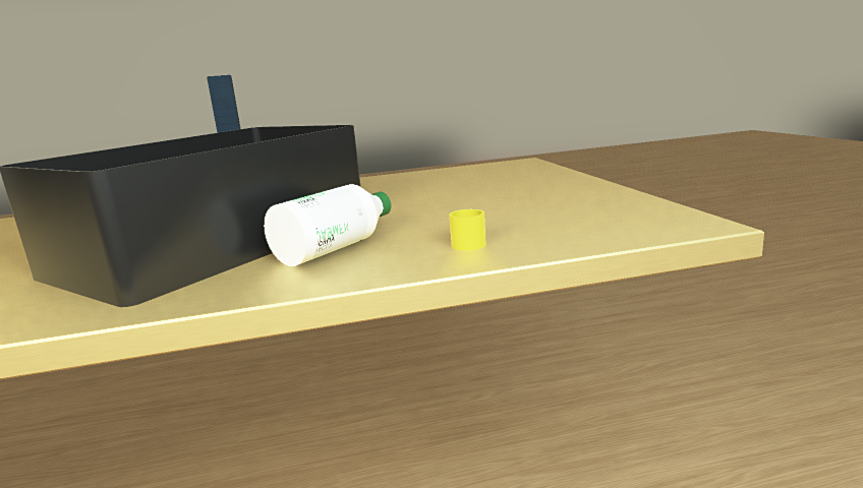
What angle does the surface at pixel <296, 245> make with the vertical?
0°
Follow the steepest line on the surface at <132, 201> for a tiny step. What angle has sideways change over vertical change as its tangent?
0°
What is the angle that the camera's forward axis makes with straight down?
73°
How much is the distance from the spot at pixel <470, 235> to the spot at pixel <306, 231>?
17 cm
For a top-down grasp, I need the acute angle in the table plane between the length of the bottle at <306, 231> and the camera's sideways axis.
53°
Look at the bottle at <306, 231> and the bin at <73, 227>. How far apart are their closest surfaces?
2 cm
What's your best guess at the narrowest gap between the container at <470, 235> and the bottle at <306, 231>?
9 cm
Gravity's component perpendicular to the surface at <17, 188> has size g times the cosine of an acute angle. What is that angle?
90°
